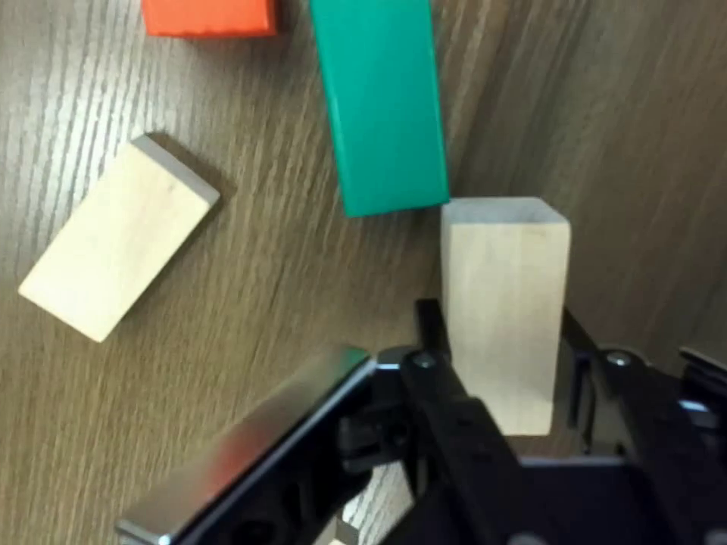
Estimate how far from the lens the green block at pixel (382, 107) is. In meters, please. Roughly 0.148 m from the viewpoint.
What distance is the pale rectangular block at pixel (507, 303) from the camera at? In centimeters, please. That's 14.7 cm.
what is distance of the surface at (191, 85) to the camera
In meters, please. The depth is 0.170 m.
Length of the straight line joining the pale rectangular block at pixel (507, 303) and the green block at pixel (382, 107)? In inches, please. Close to 2.4 in.
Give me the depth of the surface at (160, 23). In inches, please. That's 5.4 in.
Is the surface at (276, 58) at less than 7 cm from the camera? No
